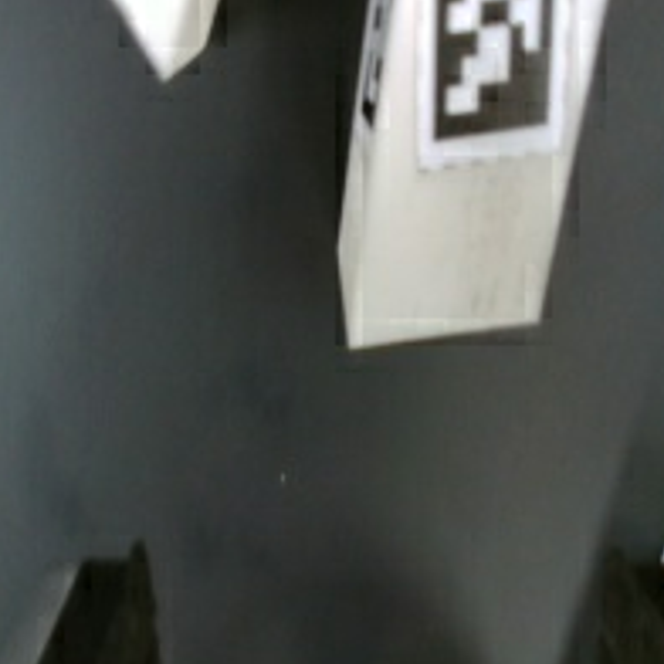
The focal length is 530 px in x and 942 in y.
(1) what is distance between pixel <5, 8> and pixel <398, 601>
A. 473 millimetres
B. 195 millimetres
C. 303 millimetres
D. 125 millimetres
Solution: D
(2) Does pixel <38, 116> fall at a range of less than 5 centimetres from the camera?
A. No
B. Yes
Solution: A
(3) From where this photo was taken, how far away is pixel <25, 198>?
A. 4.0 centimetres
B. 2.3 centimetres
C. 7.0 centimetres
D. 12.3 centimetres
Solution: D
